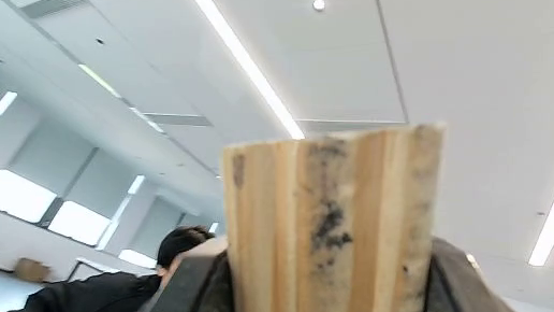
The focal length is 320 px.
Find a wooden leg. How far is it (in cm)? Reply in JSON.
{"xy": [332, 213], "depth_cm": 6.7}
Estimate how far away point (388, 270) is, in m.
0.07
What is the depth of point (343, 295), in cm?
7.1
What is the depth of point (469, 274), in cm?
6.8
